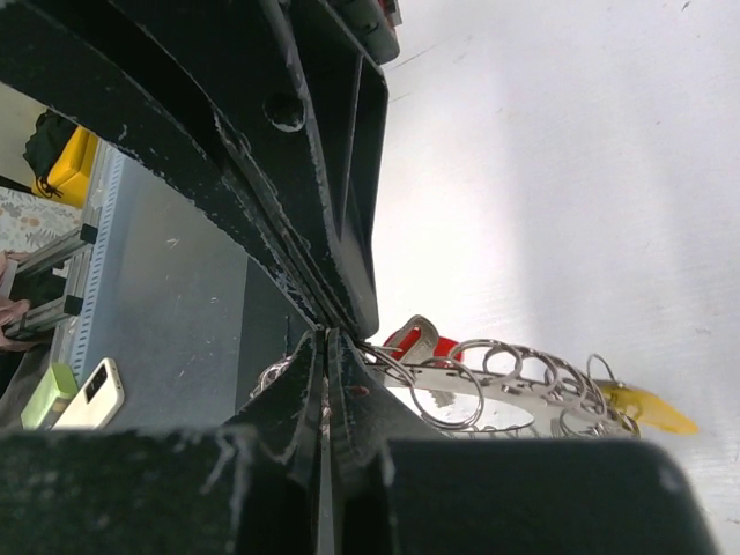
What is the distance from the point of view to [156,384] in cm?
56.8

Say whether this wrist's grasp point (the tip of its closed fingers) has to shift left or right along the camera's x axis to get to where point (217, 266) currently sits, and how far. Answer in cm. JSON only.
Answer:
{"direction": "left", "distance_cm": 16.5}

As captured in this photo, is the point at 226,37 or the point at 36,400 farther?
the point at 36,400

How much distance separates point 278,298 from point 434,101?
0.239 meters

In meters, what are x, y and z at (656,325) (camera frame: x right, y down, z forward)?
(0.169, 0.028, 0.307)

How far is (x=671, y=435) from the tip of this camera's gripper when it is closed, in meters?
0.235

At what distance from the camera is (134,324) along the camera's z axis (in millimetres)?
634

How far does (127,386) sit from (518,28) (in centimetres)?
57.7

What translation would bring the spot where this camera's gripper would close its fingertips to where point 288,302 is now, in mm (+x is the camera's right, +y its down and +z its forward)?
(-67, 5, 336)

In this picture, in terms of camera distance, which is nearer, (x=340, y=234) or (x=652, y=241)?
(x=340, y=234)

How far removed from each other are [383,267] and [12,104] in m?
2.650

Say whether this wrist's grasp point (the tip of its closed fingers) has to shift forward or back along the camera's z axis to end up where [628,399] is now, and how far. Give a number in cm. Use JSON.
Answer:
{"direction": "forward", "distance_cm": 14.9}

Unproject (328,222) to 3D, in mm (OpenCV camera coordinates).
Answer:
(-10, -13, 122)

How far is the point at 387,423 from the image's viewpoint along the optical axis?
81 mm

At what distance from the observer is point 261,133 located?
10.2cm

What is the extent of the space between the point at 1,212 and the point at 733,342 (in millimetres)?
2582

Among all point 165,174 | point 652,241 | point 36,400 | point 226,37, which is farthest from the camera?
point 36,400

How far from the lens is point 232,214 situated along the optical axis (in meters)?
0.118

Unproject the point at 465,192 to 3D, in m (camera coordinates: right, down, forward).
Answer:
(0.076, -0.069, 0.412)

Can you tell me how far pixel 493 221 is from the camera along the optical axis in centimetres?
39.0

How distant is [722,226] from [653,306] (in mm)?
59

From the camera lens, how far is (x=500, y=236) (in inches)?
15.07

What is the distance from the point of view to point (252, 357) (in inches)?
19.23

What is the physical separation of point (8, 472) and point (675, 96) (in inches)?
16.04

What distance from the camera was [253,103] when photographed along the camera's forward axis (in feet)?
0.314

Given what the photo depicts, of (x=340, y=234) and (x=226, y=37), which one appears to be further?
(x=340, y=234)

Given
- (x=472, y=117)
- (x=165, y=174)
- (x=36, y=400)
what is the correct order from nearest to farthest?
(x=165, y=174) < (x=472, y=117) < (x=36, y=400)
